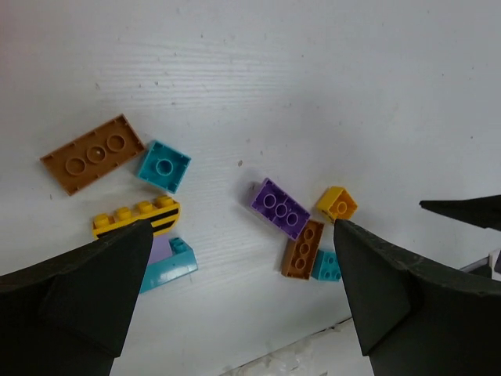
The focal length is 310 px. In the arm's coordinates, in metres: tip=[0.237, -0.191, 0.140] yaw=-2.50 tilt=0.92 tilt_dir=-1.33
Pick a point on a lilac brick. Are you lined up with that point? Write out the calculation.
Lilac brick: pixel (272, 203)
Going straight down, the gripper lands at: (177, 203)
Offset right in the picture ~ 0.083 m
Offset up in the picture ~ -0.003 m
Picture right, in the arm's axes = (cos(yaw), sin(yaw)) = (cos(-2.50), sin(-2.50)) = (-0.801, -0.598)
Picture up, in the arm's axes = (-sin(yaw), cos(yaw)) = (0.598, -0.801)
Move = offset right * picture right + offset up * picture up = 0.083 * (-0.801, -0.598) + (-0.003) * (0.598, -0.801) = (-0.068, -0.047) m
Goal = tip + move = (0.237, -0.191) + (-0.068, -0.047) = (0.169, -0.238) m
Length of the move = sqrt((-0.068)**2 + (-0.047)**2) = 0.083 m
Lined up (within 0.02 m)? 0.083 >= 0.02, so no
